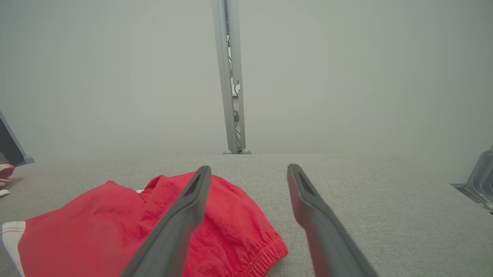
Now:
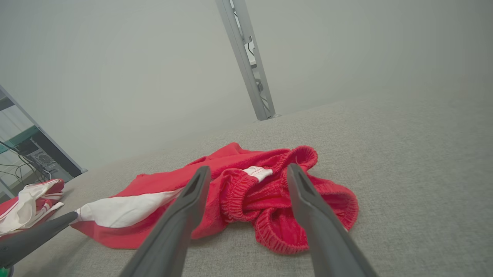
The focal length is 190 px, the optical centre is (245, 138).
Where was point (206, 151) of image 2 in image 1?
[177, 171]
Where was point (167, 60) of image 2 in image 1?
[157, 74]
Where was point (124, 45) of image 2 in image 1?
[119, 49]
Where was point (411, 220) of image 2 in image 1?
hidden
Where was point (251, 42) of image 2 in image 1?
[238, 85]
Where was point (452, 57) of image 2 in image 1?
[390, 136]
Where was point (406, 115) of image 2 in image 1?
[342, 178]
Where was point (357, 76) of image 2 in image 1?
[318, 132]
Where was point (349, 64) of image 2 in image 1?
[313, 122]
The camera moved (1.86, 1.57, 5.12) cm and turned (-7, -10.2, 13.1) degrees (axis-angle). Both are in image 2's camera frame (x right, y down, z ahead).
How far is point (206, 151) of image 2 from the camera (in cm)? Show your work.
Match in image 1: (177, 171)
Lens distortion: small
With the camera's turn undone = (177, 171) rotated by (7, 10.2, -13.1) degrees = (220, 157)
Shift in x = 220 - 206 = 14 px
Pixels from centre = 220 - 245 = -25 px
Depth = (focal length * move right - pixels from centre * move ahead) / shift = (190 * 1.86 - (-25) * 5.12) / 14 = (353.4 - (-128)) / 14 = 481.4 / 14 = 34.4 cm
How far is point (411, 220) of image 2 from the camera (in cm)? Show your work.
Match in image 1: hidden, so can't triangulate
Depth by eye ≈ 14.4 cm
